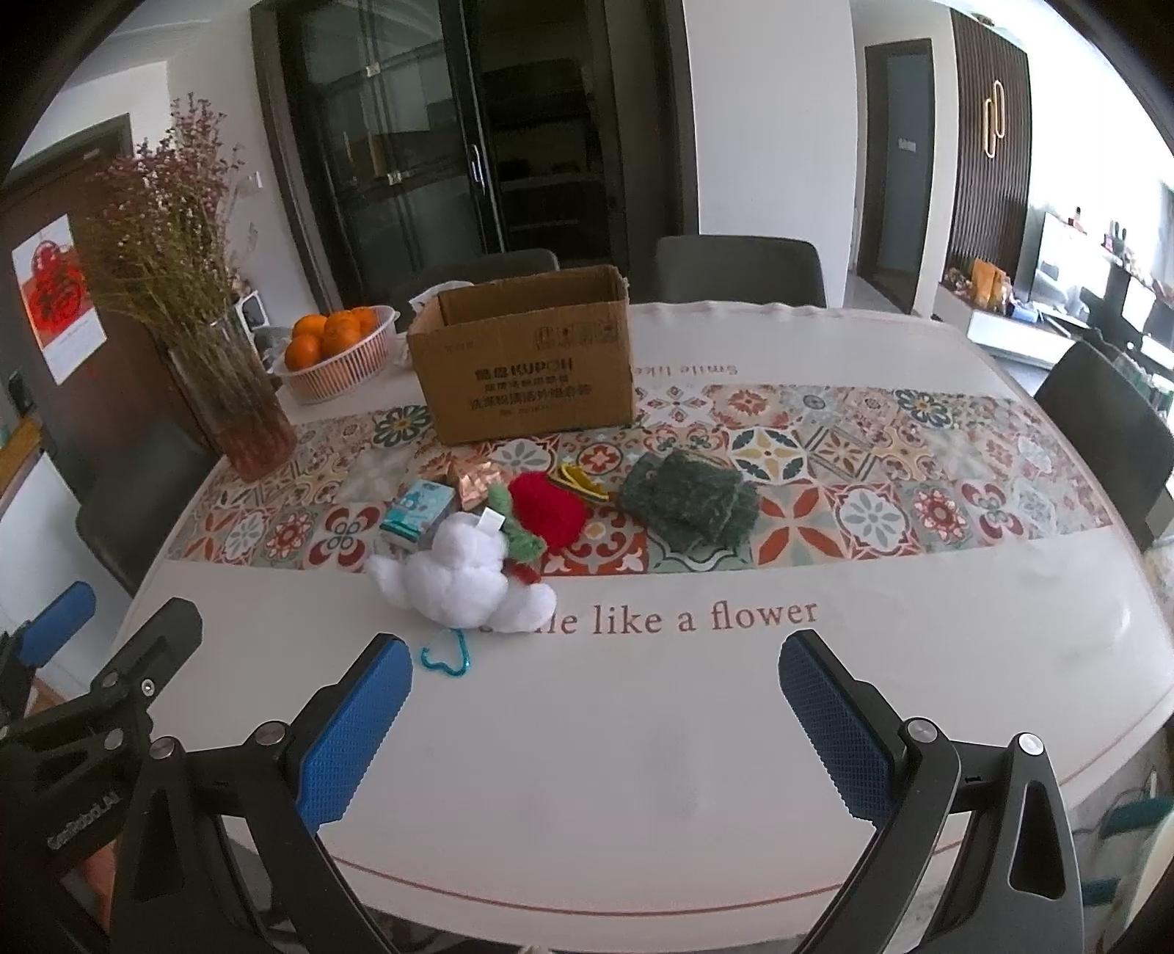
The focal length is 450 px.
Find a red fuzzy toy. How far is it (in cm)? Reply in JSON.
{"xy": [548, 511], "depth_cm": 37.7}
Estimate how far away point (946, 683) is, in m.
0.264
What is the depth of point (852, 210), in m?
1.192
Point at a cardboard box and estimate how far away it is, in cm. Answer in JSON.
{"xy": [515, 356], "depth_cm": 44.5}
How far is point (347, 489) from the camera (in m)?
0.502
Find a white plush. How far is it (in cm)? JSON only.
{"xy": [454, 584], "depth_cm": 32.3}
